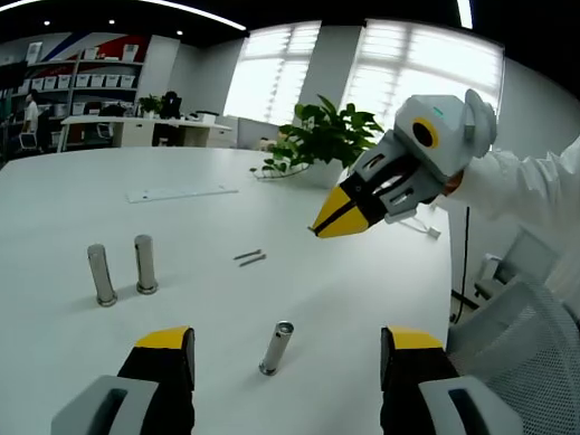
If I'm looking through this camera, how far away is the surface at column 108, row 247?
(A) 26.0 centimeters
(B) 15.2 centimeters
A
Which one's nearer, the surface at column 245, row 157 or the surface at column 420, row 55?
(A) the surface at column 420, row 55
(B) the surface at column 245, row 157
B
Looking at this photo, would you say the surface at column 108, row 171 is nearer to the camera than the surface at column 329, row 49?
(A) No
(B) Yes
B
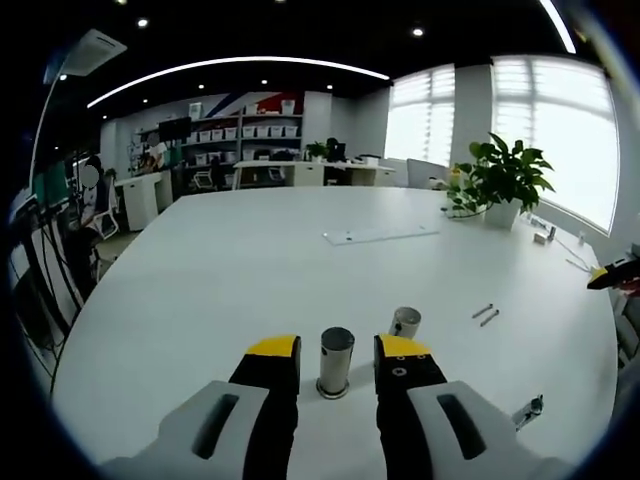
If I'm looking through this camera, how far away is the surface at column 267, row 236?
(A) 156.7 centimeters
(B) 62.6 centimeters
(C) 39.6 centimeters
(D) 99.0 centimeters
C
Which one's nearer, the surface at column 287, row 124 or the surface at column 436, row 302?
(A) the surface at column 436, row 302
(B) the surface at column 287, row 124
A
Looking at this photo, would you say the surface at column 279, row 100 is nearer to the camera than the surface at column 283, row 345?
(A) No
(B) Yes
A
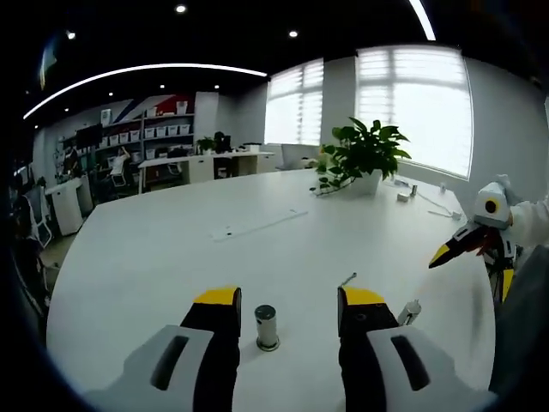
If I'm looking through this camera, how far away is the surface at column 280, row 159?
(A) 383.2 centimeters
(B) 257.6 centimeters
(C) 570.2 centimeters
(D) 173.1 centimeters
A
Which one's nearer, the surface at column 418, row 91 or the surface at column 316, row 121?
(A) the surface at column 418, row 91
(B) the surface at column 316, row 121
A
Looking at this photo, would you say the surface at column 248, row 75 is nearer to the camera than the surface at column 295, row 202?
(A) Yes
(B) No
B
